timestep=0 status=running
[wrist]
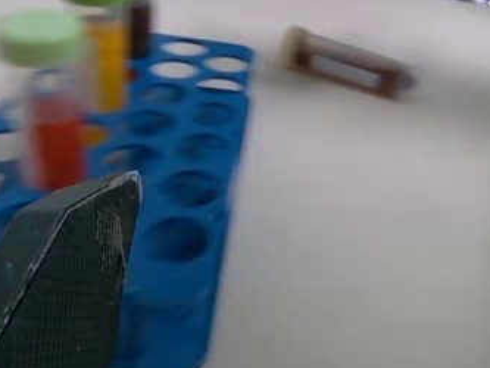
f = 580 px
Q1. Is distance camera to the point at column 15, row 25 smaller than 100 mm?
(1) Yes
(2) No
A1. 2

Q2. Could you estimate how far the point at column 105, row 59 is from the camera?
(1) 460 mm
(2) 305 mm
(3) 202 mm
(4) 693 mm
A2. 2

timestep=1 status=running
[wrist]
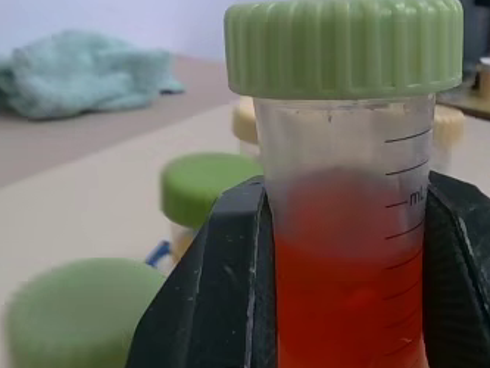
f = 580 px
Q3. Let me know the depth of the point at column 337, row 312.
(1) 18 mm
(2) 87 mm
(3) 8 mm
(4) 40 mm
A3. 2

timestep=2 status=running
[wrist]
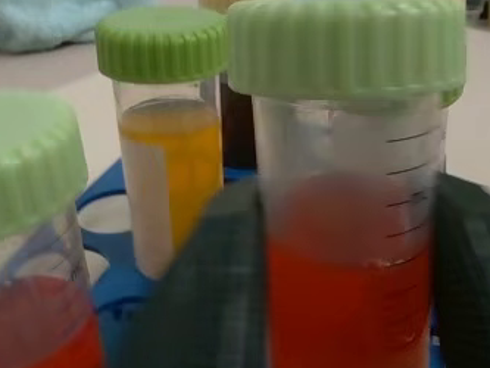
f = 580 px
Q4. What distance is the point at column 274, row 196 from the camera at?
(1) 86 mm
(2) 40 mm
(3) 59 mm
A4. 1

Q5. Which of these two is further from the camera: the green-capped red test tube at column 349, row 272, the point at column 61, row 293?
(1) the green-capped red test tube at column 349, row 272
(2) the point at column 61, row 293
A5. 2

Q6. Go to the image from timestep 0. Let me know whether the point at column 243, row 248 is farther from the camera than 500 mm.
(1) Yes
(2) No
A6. 2

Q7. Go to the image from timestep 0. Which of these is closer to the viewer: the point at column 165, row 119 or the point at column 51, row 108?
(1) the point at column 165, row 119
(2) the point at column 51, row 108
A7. 2

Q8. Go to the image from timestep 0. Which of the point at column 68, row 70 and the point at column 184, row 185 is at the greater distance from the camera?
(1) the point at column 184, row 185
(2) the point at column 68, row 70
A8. 1

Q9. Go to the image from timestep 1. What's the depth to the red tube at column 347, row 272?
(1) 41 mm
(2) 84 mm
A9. 2

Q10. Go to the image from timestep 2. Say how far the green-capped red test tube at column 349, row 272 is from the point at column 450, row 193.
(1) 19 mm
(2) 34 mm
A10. 1

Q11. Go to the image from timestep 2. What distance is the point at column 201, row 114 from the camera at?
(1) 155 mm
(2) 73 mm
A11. 1

